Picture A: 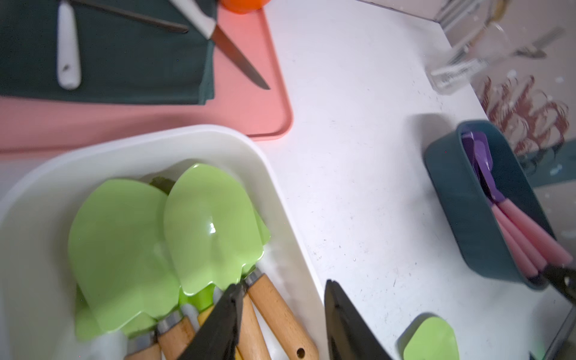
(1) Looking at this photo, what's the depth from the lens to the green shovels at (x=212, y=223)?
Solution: Approximately 18 cm
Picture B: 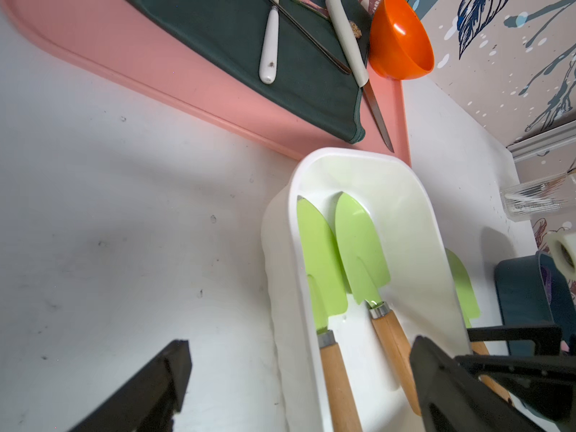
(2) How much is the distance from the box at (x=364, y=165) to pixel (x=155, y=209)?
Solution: Approximately 15 cm
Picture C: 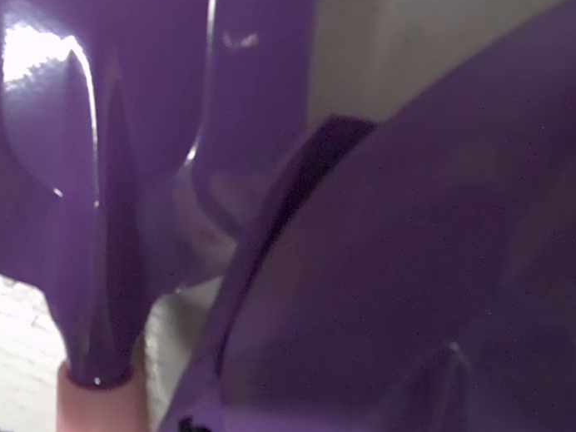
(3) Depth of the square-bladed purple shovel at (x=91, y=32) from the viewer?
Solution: Approximately 8 cm
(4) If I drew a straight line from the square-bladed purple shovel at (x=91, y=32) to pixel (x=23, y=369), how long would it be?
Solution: Approximately 7 cm
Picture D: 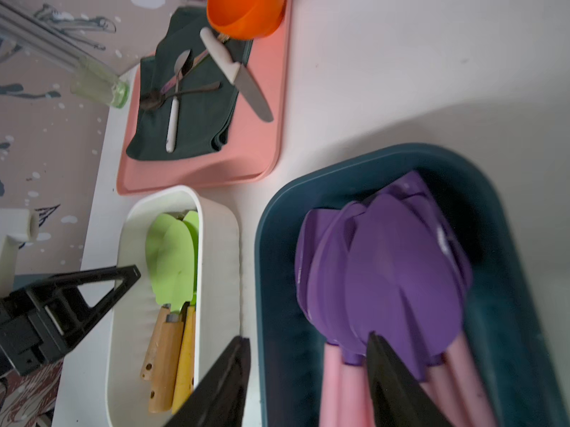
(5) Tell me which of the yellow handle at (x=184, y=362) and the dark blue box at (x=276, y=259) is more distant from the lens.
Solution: The yellow handle
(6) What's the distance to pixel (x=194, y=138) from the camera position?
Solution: Approximately 37 cm
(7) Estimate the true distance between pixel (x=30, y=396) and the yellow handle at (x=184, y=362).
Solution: Approximately 50 cm
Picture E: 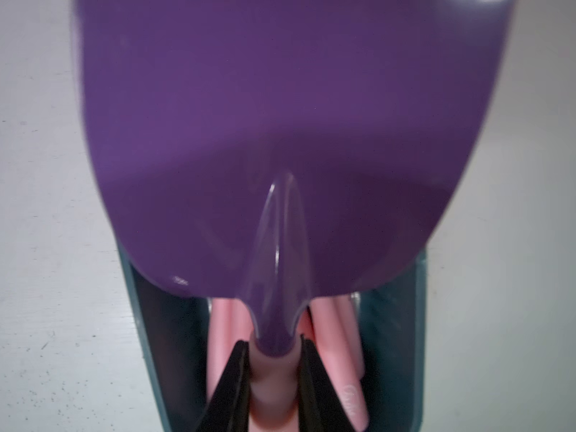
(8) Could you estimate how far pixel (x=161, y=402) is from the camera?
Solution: Approximately 15 cm
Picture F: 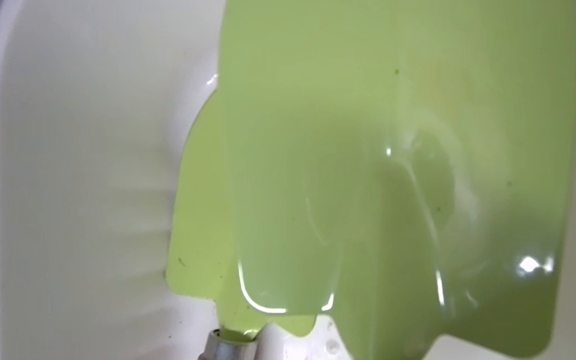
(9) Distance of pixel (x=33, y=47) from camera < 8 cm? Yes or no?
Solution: No
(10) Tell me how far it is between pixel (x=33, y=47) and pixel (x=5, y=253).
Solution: Approximately 5 cm
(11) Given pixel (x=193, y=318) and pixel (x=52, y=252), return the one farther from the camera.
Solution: Pixel (x=193, y=318)
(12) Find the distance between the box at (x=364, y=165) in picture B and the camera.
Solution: Approximately 19 cm
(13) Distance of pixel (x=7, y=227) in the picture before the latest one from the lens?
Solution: Approximately 19 cm
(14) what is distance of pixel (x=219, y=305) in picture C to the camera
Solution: Approximately 10 cm
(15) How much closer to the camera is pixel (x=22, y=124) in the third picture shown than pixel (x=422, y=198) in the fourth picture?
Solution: 8 cm
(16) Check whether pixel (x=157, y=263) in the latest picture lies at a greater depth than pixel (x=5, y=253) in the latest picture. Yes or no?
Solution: Yes
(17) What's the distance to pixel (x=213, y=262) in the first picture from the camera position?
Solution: Approximately 17 cm
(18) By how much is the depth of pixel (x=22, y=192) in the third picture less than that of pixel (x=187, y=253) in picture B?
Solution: 8 cm
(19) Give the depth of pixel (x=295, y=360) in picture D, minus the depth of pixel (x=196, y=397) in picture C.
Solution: 11 cm
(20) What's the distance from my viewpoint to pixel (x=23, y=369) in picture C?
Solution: Approximately 11 cm
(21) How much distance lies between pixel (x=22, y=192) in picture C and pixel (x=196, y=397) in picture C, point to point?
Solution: Approximately 5 cm
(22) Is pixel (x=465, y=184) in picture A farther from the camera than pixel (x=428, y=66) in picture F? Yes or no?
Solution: Yes
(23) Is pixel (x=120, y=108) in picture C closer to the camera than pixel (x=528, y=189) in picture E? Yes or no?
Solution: Yes
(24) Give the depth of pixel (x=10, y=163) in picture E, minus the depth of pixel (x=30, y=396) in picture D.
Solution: -35 cm
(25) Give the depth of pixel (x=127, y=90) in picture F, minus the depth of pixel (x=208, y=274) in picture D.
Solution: -10 cm
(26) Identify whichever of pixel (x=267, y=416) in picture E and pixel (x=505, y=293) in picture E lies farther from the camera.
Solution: Pixel (x=505, y=293) in picture E
